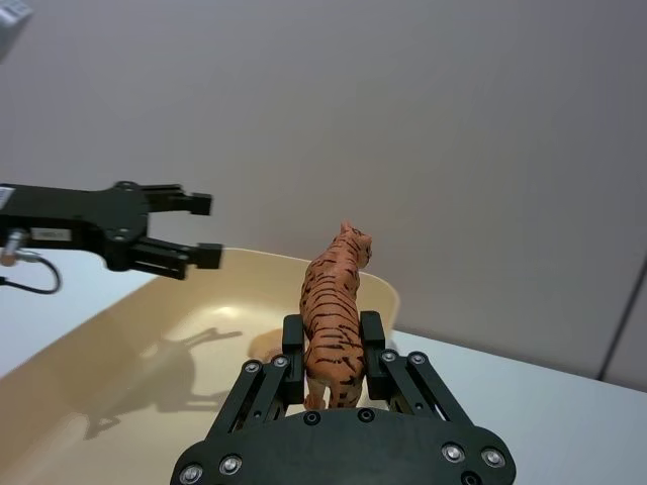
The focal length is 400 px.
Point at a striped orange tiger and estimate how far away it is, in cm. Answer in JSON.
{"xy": [334, 293], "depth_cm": 16.9}
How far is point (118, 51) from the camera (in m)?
0.461
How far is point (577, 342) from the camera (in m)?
0.394
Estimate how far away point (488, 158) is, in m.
0.358
